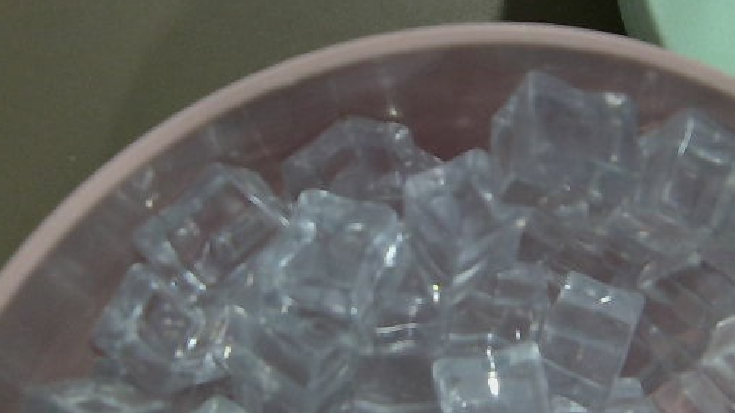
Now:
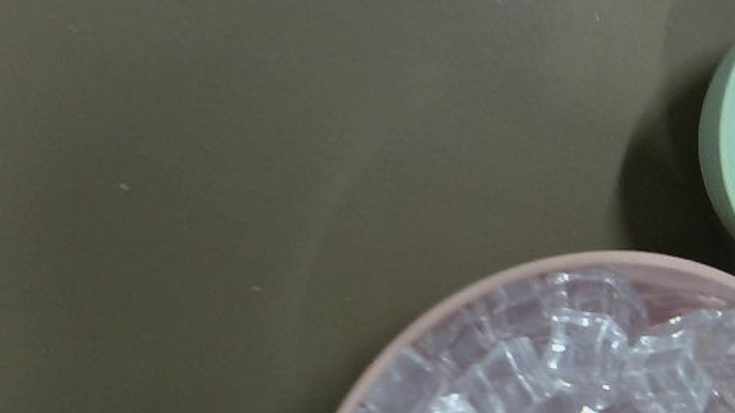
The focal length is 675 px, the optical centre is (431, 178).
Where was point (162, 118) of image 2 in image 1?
out of view
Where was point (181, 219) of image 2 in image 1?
out of view
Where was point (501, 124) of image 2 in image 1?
out of view
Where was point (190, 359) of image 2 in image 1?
out of view
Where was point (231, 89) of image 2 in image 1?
out of view
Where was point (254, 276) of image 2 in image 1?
out of view
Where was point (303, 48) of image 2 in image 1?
out of view
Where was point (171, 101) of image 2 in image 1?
out of view
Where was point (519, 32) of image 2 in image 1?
out of view
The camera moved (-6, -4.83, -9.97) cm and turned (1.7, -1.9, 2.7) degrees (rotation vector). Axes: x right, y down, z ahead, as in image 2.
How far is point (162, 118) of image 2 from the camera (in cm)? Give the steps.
Match in image 1: out of view, so can't triangulate
Estimated depth ≈ 28.8 cm
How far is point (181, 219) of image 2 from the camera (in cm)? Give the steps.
Match in image 1: out of view, so can't triangulate
Estimated depth ≈ 28.9 cm
